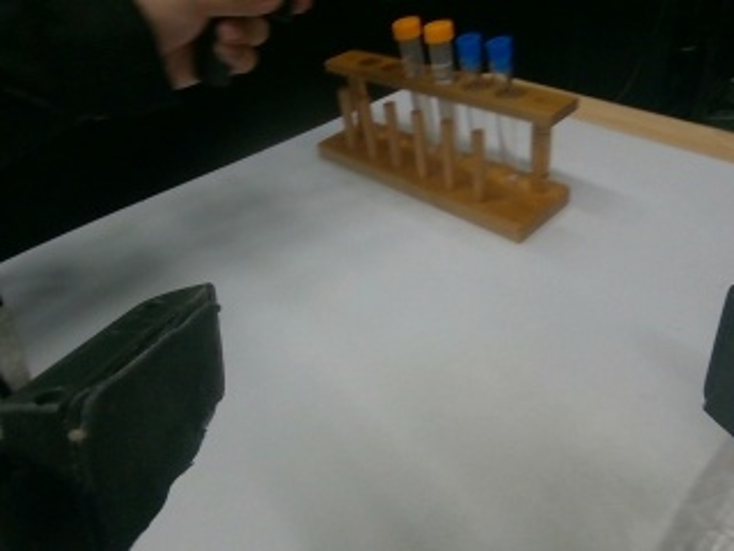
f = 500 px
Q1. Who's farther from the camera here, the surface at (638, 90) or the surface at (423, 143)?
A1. the surface at (638, 90)

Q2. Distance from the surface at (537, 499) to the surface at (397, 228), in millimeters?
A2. around 228mm

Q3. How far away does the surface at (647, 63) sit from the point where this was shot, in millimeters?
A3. around 1347mm

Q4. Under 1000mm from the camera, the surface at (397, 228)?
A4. yes

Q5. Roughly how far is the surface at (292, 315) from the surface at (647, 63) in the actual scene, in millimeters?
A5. around 1465mm

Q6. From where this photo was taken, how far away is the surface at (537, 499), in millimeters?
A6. around 216mm

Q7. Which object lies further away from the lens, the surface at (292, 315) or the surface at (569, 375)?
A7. the surface at (292, 315)

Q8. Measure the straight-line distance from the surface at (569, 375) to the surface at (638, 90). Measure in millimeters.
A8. around 1462mm

